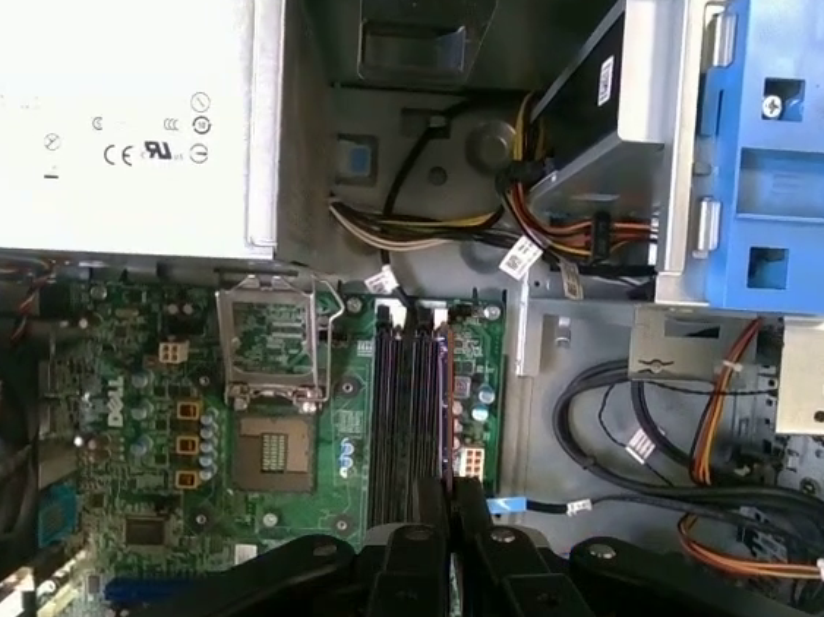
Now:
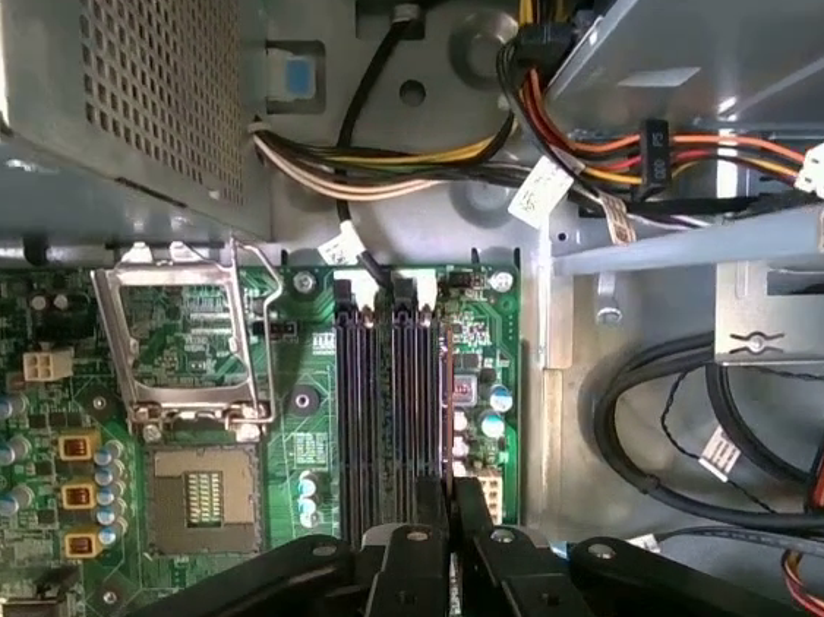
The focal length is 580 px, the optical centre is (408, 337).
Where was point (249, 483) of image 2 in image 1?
[306, 443]
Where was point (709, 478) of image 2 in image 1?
[631, 461]
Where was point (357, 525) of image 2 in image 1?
[381, 479]
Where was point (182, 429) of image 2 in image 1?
[261, 402]
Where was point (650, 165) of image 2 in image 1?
[596, 244]
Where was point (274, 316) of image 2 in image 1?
[333, 327]
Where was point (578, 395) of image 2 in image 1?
[542, 395]
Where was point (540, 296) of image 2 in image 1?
[519, 324]
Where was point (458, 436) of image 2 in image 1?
[455, 418]
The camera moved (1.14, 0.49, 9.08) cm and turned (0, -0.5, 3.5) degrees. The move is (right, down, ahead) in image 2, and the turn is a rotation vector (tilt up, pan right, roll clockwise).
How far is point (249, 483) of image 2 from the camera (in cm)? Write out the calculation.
In image 1: (306, 443)
Lens distortion: small
Corrected for the turn = (306, 443) rotated by (0, 0.5, -3.5) degrees = (318, 449)
Parallax in x = 318 − 249 = 69 px
Pixels from centre = 318 − 408 = -90 px
Depth = (focal length × move right − pixels from centre × move ahead) ÷ parallax = (580 × 1.14 − (-90) × 9.08) ÷ 69 = (661.2 − (-817.2)) ÷ 69 = 1478.4 ÷ 69 = 21.4 cm
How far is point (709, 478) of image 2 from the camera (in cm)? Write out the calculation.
In image 1: (631, 461)
Lens distortion: small
Corrected for the turn = (631, 461) rotated by (0, 0.5, -3.5) degrees = (644, 447)
Parallax in x = 644 − 709 = -65 px
Pixels from centre = 644 − 408 = 236 px
Depth = (focal length × move right − pixels from centre × move ahead) ÷ parallax = (580 × 1.14 − 236 × 9.08) ÷ (-65) = (661.2 − 2142.88) ÷ (-65) = -1481.68 ÷ (-65) = 22.8 cm
